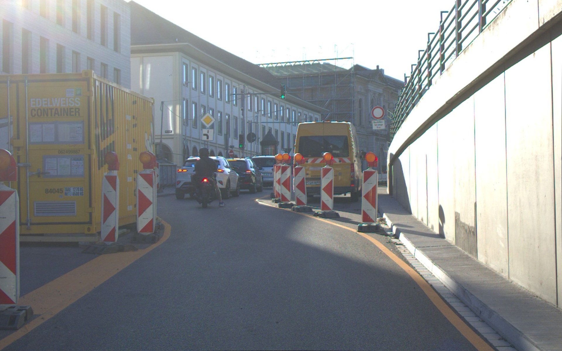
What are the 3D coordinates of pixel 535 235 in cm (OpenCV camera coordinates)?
(254, 63, 995)

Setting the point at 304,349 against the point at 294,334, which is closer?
the point at 304,349

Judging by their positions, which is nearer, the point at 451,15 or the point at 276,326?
the point at 276,326

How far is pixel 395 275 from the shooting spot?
12.7 meters

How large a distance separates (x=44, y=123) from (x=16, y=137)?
500 mm

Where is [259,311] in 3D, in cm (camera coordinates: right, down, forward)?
(-19, 135, 978)

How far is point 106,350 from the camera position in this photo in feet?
25.7

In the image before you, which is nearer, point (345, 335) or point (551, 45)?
point (345, 335)

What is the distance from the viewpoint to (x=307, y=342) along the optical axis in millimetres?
8270

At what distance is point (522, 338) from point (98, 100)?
968cm

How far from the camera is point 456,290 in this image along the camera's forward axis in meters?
11.3

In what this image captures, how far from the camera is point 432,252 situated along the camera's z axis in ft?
47.3

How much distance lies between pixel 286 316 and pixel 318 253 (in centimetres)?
607

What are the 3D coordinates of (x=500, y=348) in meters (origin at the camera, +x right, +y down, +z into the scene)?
(1.77, 1.41, 8.03)

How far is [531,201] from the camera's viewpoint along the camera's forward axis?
10.1 m

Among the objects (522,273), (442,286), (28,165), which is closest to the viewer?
(522,273)

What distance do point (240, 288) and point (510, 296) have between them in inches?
122

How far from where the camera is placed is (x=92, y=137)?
629 inches

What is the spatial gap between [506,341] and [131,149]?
1128 cm

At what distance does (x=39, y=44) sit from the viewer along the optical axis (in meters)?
52.9

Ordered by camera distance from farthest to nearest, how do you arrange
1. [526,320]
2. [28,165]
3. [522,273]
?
[28,165] → [522,273] → [526,320]

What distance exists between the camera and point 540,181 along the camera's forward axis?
31.7 feet

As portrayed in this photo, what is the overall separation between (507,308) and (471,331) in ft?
2.10
